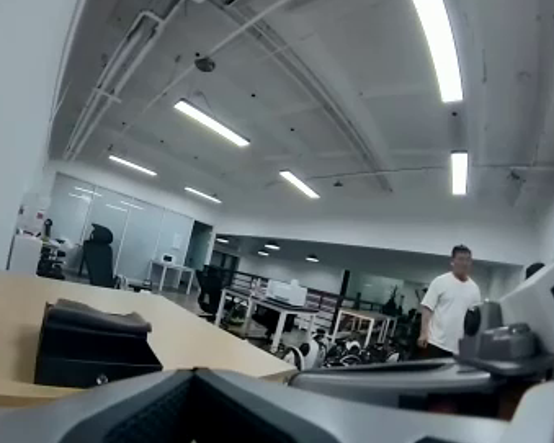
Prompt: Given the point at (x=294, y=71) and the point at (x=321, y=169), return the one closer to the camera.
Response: The point at (x=294, y=71).

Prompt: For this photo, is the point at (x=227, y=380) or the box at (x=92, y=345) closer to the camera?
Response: The point at (x=227, y=380).

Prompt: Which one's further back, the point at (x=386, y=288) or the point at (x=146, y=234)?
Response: The point at (x=386, y=288).

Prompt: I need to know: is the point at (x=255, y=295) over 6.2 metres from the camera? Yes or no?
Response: No.

